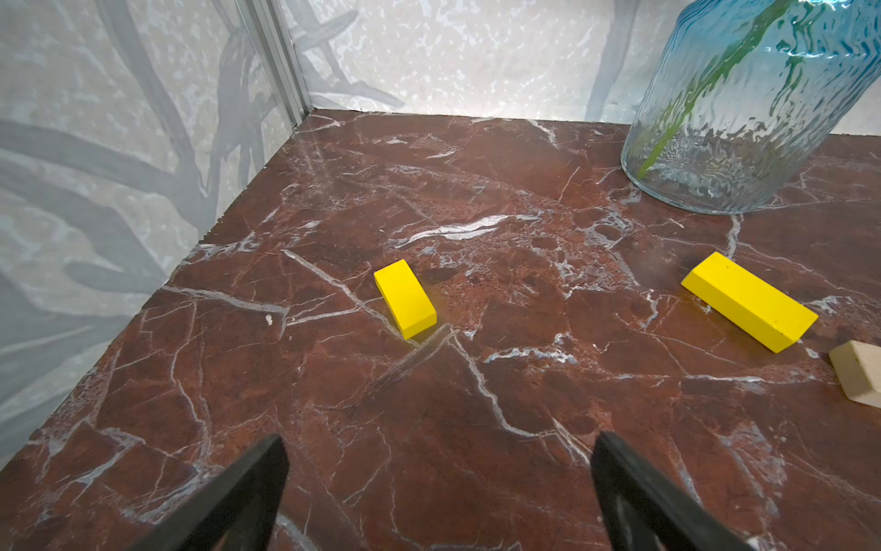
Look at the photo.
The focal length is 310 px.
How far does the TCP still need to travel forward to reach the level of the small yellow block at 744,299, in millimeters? 103
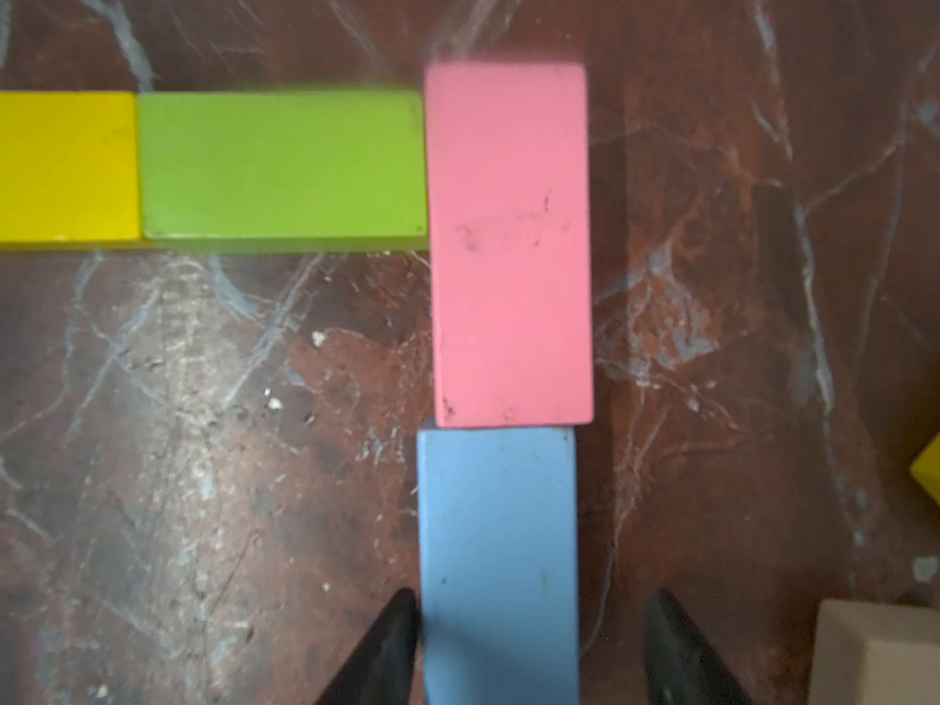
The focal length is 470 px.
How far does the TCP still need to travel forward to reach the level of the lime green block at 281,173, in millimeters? 24
